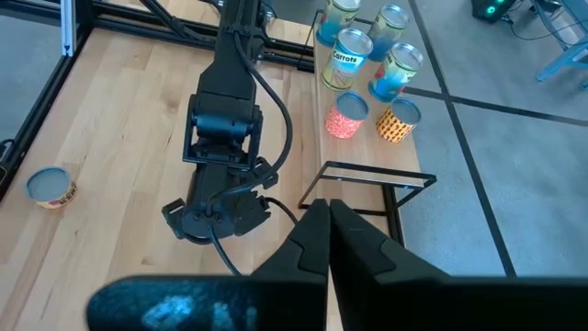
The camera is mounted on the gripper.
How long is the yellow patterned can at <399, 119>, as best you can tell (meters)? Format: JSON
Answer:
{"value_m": 0.082}
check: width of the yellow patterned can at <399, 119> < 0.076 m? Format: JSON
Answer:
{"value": true}
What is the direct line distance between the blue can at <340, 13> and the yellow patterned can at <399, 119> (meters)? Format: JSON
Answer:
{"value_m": 0.257}
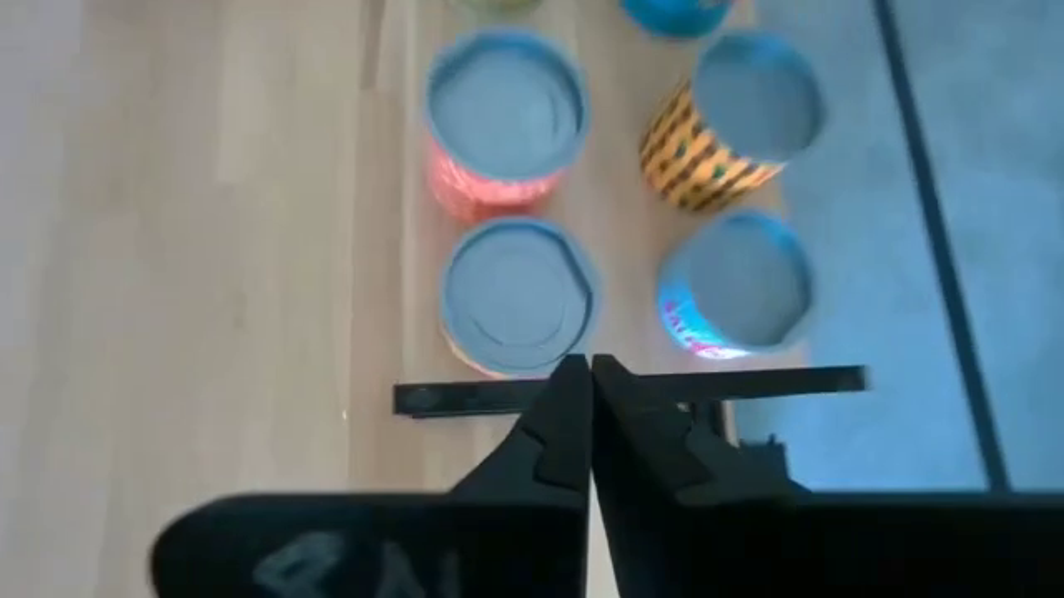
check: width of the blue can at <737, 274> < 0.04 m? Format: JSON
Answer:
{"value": false}
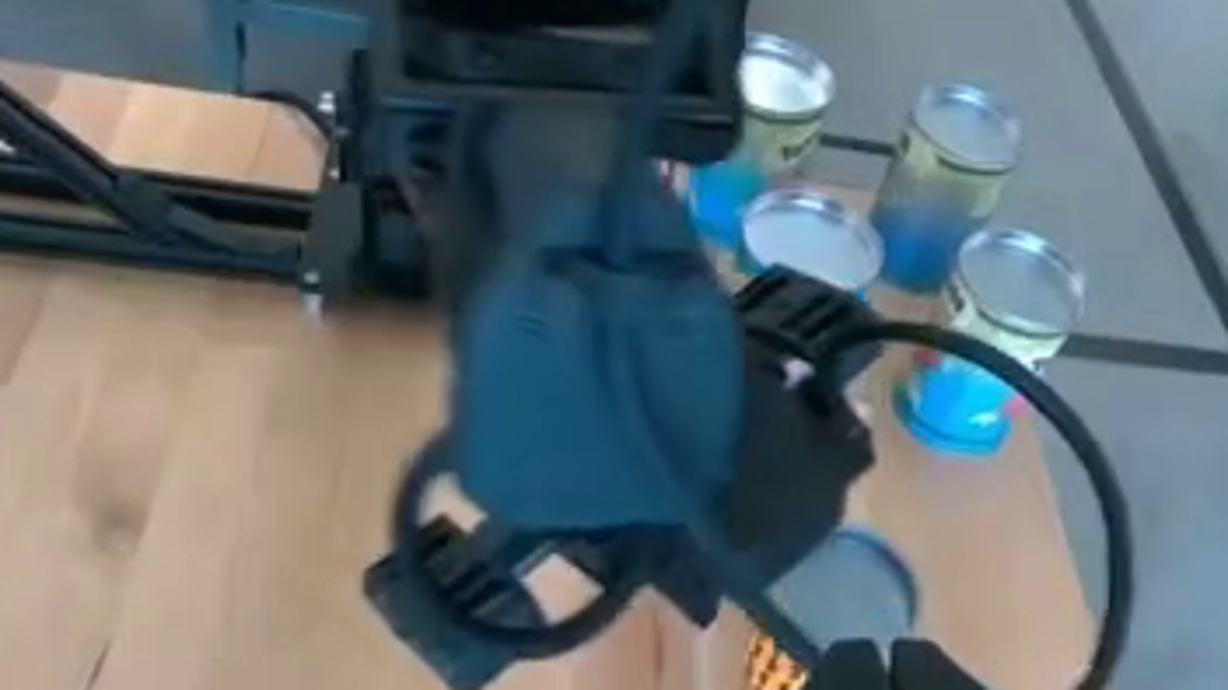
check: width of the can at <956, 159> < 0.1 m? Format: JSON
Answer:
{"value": true}
